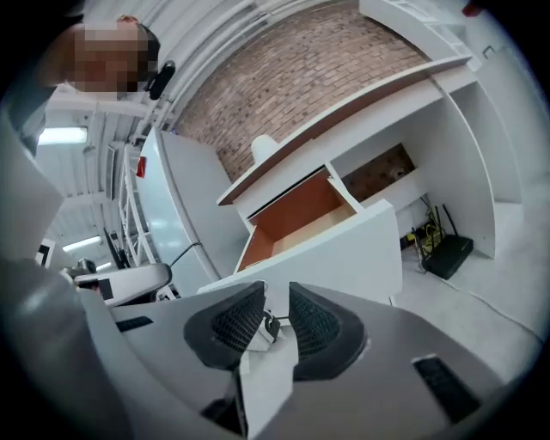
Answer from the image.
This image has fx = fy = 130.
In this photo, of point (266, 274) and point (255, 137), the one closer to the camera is point (266, 274).
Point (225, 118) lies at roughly 98.6 cm from the camera.
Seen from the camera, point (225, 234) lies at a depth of 70.4 cm.
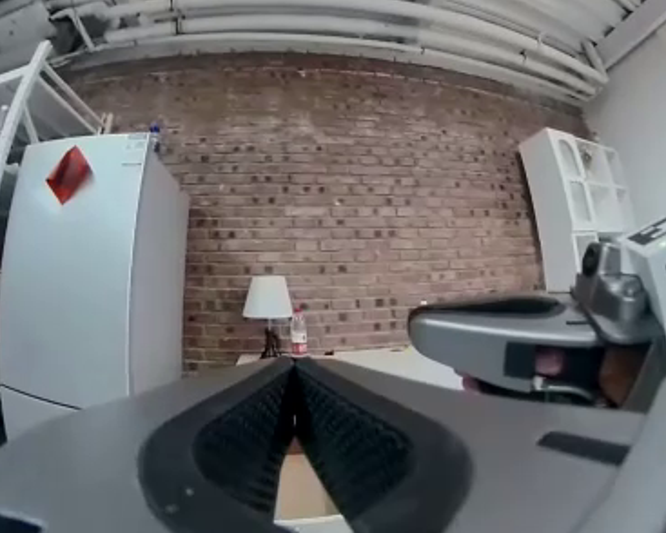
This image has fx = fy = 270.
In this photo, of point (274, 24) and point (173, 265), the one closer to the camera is point (173, 265).
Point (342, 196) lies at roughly 139.1 cm from the camera.
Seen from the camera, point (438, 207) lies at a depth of 151.1 cm.
